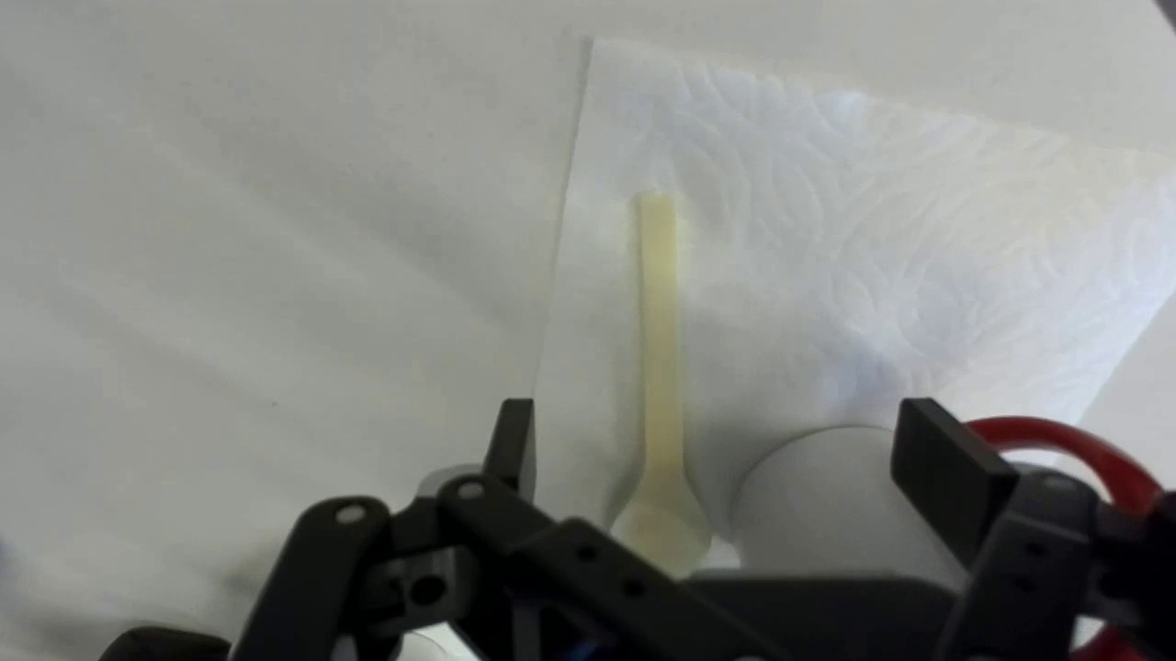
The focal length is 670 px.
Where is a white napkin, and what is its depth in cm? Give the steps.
Location: (929, 251)
Endpoints: (557, 273), (1110, 372)
Span in pixels = √((1110 - 557)² + (372 - 273)²) = 562 px
Physical span ≈ 17.4 cm
Depth = focal length × physical span / span in pixels = 670 × 17.4 / 562 = 20.7 cm
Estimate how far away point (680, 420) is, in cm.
22.1
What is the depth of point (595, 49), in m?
0.162
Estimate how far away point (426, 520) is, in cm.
11.3
